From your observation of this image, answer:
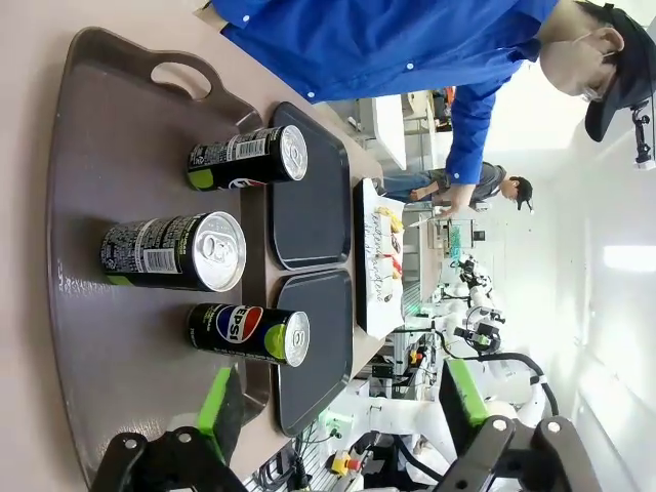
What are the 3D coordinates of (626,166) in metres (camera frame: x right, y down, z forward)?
(2.917, -0.825, 2.715)

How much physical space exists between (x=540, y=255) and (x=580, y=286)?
643mm

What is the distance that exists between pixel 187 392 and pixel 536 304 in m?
4.524

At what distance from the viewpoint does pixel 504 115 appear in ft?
11.032

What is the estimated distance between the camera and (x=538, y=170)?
3.947m

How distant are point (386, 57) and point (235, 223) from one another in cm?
44.4

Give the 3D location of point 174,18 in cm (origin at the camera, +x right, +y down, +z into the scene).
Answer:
(-17.3, -26.2, 33.7)

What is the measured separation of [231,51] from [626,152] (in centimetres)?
386.8

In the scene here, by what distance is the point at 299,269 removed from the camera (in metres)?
0.611

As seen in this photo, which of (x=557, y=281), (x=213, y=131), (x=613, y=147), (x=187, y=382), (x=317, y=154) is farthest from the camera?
(x=557, y=281)

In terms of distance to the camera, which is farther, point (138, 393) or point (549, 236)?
point (549, 236)

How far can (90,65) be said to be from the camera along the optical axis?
0.794ft

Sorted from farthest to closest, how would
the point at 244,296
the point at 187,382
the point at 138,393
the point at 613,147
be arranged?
the point at 613,147 > the point at 244,296 > the point at 187,382 > the point at 138,393

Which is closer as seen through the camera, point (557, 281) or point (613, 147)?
point (613, 147)

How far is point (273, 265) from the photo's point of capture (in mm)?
532

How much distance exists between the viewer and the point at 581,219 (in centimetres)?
354.3

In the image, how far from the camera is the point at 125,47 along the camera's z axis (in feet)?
0.841

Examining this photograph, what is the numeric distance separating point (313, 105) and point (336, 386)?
569 mm

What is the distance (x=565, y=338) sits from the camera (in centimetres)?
374.3

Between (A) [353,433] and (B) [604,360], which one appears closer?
(A) [353,433]

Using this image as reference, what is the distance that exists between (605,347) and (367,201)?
11.914 ft

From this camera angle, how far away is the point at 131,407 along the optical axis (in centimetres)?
28.1

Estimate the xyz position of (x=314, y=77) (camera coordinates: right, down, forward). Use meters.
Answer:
(-0.024, -0.313, 0.620)
